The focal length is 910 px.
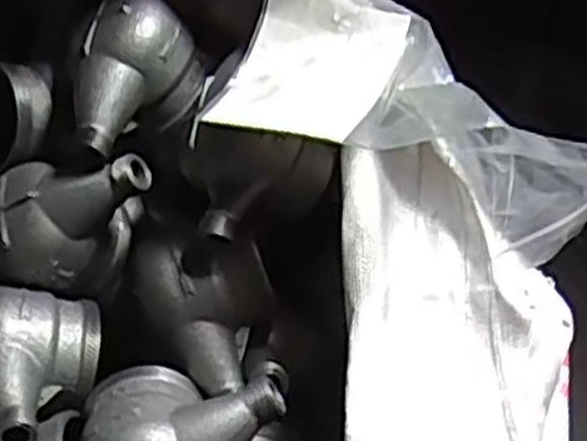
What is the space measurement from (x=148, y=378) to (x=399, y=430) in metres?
0.161

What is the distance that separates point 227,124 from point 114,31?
0.107m

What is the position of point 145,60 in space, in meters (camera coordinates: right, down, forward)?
(-0.093, -0.100, 0.572)

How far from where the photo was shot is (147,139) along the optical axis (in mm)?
614

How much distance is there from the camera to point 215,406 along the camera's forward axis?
528 mm

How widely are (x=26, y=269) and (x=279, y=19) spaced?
0.224 m

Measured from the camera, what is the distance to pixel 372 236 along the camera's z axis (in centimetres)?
53.5

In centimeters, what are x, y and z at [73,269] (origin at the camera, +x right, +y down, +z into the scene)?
(-14.5, 3.3, 59.7)

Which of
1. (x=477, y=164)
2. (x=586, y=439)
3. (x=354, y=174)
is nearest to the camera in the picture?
(x=477, y=164)

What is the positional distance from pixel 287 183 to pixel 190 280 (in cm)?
8.4

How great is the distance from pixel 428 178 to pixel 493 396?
0.131m

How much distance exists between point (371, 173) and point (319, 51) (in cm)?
7.8

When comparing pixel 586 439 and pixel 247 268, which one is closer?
pixel 247 268

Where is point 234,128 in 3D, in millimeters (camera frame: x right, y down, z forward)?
(-34, -52, 522)

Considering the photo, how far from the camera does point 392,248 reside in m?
0.542

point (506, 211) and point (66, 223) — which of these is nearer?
point (506, 211)

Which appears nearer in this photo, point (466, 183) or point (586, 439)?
point (466, 183)

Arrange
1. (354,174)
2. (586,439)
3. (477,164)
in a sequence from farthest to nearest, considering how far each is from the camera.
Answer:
(586,439), (354,174), (477,164)

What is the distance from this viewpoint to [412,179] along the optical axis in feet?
1.799

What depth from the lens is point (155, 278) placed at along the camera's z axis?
0.564 m

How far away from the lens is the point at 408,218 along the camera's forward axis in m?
0.554

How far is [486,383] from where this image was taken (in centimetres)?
50.4

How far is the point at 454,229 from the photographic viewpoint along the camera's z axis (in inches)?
21.52
